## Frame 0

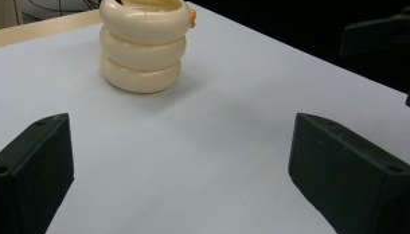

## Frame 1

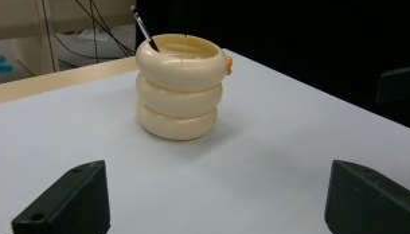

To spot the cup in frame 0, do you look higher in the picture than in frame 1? yes
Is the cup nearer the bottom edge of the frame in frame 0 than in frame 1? no
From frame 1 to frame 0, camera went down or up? down
